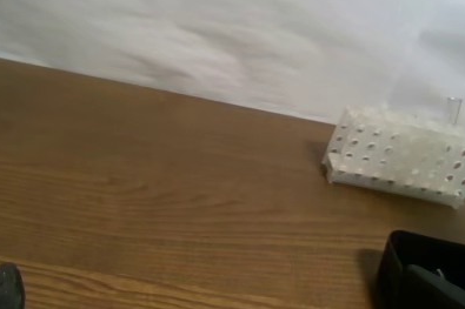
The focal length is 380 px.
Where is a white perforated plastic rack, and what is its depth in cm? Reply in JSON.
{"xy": [398, 154], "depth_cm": 46.2}
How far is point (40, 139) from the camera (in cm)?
44.6
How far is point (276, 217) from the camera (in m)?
0.406
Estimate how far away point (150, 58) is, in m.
0.610
